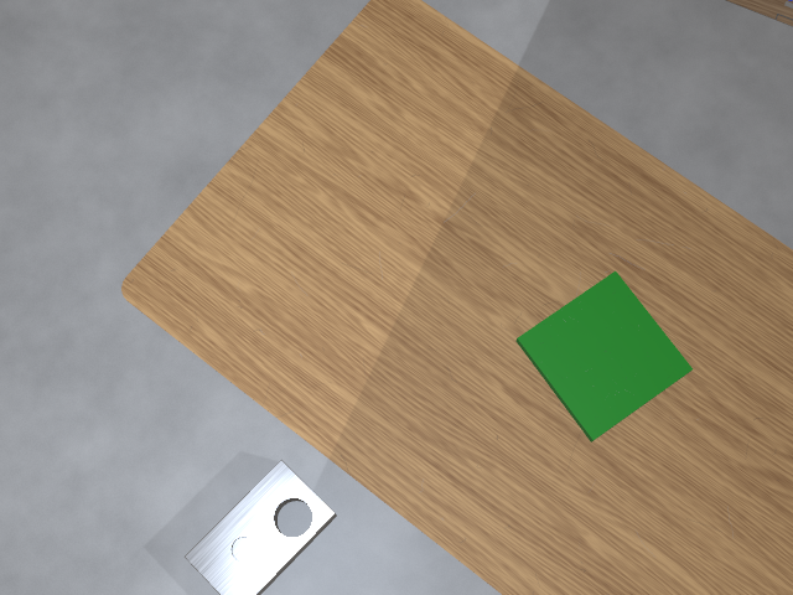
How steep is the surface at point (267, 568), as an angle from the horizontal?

~0°

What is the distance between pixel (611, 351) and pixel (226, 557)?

~28.8 cm

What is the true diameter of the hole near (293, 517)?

~2.5 cm

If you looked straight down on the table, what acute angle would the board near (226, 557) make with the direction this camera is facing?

~45°

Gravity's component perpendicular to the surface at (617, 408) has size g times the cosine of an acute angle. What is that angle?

~0°

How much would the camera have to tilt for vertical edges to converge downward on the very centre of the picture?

~16°

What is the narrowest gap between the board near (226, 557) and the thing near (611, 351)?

~16.7 cm

